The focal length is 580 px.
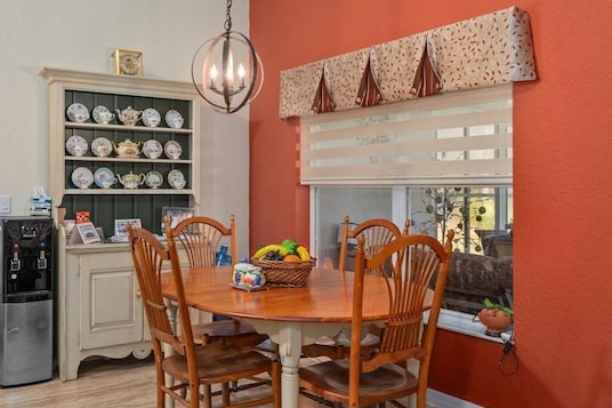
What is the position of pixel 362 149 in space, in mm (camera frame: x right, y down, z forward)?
(372, -362, 3851)

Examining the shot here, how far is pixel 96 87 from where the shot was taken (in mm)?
3989

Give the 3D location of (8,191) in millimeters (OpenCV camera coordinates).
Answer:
(-2004, -84, 3873)

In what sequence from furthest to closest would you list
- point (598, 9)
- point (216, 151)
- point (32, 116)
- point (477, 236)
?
point (216, 151) → point (32, 116) → point (477, 236) → point (598, 9)

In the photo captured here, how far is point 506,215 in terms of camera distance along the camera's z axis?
3.09m

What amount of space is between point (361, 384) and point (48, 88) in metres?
3.03

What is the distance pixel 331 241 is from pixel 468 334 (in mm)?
1428

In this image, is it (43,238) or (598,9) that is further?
(43,238)

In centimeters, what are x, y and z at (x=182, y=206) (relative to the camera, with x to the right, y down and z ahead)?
(-100, 2, 469)

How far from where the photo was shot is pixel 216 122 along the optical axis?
4862 millimetres

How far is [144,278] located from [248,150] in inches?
102

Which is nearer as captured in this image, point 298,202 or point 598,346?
point 598,346

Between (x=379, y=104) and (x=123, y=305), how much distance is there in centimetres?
217

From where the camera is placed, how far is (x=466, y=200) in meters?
3.34

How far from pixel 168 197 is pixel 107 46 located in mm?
1221

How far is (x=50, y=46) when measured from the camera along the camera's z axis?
4.03 metres

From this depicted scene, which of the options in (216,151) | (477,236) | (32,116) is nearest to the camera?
(477,236)

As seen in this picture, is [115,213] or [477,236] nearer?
[477,236]

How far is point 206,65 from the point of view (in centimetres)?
299

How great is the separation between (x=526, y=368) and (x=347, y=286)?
986 millimetres

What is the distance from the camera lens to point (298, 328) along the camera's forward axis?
2154mm

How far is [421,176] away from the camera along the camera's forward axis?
3438mm

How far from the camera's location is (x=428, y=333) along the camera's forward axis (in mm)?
2335
